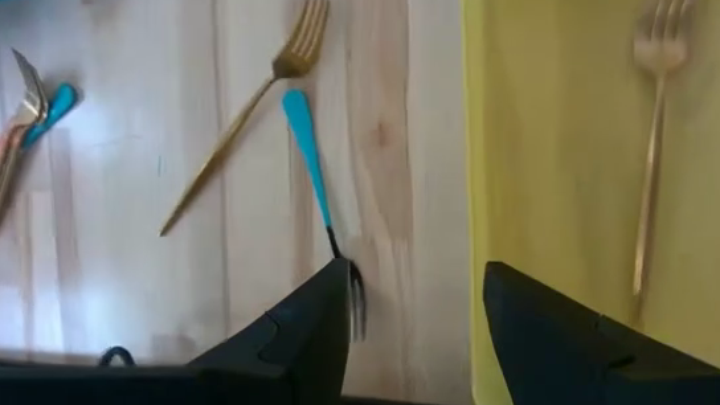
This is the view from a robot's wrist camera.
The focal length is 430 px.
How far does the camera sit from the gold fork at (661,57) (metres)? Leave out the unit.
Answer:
0.233
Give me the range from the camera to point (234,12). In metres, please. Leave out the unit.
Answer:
0.312
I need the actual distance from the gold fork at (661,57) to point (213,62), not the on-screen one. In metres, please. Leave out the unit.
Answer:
0.292
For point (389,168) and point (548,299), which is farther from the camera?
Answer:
point (389,168)
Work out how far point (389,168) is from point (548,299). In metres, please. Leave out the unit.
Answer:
0.210
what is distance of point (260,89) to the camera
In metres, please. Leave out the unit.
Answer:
0.308
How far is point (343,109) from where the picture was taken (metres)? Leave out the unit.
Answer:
0.293
